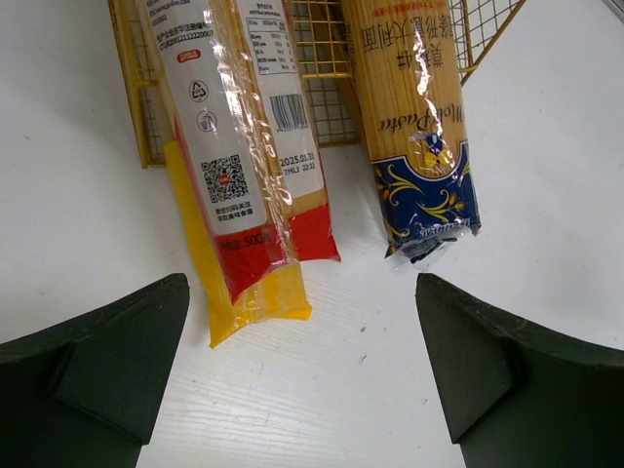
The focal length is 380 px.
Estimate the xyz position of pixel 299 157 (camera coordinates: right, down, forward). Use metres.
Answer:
(-0.009, -0.048, 0.223)

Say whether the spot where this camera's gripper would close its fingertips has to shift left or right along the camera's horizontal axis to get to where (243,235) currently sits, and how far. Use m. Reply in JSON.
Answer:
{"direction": "left", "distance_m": 0.035}

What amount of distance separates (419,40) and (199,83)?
14.2 cm

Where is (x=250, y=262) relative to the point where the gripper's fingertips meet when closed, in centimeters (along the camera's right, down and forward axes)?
(-3.1, -0.3, 7.1)

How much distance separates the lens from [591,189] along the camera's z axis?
0.481 m

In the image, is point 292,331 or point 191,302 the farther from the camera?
point 292,331

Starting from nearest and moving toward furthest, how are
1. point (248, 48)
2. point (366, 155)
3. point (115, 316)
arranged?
1. point (115, 316)
2. point (248, 48)
3. point (366, 155)

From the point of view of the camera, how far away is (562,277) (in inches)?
18.24

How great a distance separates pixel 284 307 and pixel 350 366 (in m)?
0.103

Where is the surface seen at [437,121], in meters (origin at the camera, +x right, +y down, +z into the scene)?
(0.081, -0.078, 0.250)

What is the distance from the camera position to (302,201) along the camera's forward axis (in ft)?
0.744

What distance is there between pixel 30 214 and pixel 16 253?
0.028 meters

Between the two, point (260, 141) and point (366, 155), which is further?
point (366, 155)

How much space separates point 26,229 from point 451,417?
275mm

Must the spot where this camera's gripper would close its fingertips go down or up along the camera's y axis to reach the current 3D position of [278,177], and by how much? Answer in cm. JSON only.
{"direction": "up", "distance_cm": 5.1}

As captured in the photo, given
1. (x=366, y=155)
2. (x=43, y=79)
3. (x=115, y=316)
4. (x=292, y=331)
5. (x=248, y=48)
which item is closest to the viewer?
(x=115, y=316)

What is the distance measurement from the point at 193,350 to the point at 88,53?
225 millimetres

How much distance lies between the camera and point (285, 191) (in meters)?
0.219

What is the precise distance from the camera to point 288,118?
21.8 cm

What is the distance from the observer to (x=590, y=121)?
475 millimetres

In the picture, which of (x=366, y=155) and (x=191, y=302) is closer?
(x=191, y=302)

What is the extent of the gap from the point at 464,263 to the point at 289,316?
0.200 m

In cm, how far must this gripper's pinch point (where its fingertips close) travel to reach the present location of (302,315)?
17.9

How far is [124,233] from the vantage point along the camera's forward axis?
0.272 metres

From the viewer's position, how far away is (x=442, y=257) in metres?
0.386

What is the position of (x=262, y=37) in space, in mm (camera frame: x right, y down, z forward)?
(-28, -110, 206)

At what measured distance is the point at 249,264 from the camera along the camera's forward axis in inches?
8.70
